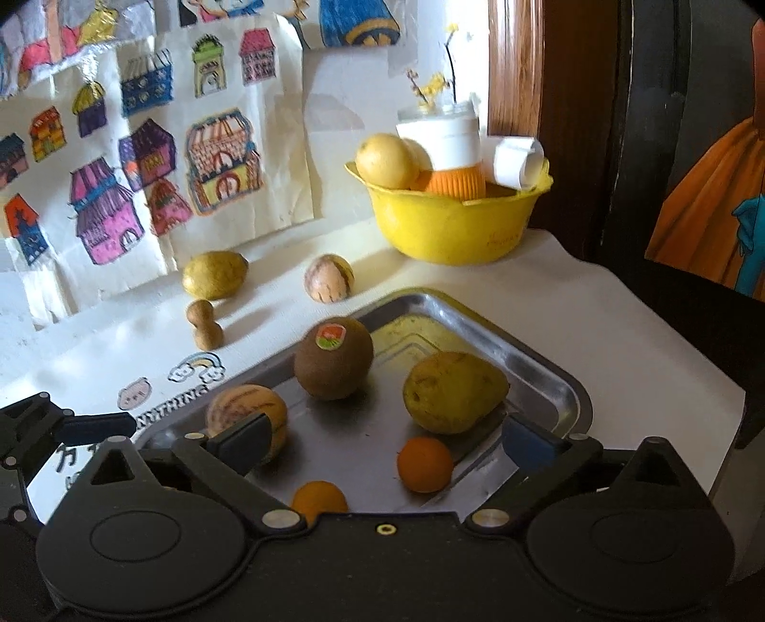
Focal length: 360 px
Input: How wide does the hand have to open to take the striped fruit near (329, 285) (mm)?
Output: 47 millimeters
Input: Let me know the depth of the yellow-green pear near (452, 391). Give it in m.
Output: 0.200 meters
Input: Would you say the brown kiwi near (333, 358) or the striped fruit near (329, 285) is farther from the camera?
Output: the striped fruit
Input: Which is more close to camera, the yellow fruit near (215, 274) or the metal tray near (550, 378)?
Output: the metal tray
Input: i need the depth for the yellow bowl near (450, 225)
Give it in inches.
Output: 12.1 inches
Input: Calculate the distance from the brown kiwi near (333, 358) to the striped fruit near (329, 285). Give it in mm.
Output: 109 millimeters
